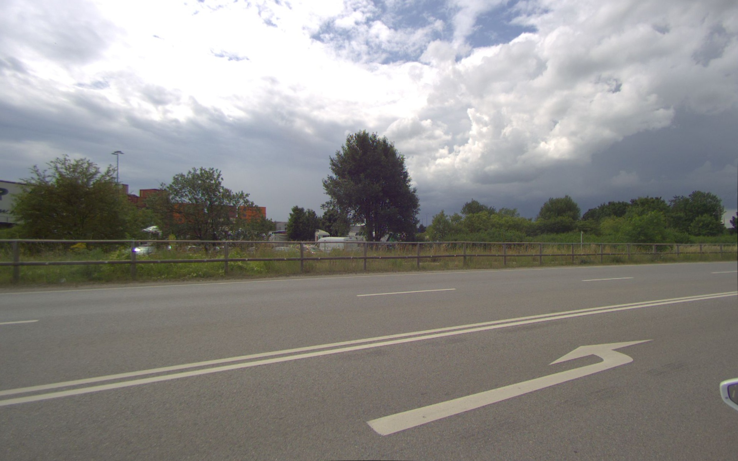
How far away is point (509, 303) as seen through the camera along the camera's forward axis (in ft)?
26.5

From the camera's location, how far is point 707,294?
9796 millimetres

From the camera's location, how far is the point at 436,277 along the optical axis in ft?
40.3

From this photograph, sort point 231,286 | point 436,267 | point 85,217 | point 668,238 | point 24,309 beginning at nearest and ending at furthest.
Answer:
point 24,309 < point 231,286 < point 436,267 < point 85,217 < point 668,238

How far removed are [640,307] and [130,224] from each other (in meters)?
21.6

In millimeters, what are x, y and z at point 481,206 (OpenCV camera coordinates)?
(18975, -4490, 65261)

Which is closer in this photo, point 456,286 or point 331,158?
point 456,286

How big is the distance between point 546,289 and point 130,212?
19767 millimetres

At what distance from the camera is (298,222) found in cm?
6667

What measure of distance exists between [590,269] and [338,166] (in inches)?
1156

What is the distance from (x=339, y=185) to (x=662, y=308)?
35913 millimetres

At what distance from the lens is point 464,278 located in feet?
40.7

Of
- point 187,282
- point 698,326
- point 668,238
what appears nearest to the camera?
point 698,326

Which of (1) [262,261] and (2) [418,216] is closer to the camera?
(1) [262,261]

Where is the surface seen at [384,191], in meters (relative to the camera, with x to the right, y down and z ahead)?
(1.34, -4.29, 40.91)

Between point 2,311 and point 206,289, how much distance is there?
11.7 feet

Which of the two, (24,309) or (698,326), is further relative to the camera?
(24,309)

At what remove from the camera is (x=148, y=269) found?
1157 centimetres

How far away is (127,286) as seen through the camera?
948 centimetres

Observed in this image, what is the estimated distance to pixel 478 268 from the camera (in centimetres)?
1582

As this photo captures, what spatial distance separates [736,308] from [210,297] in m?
11.0

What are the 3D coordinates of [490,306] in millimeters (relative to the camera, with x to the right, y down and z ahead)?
(2422, 1442, 7735)

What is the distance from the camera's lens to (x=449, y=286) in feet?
34.5
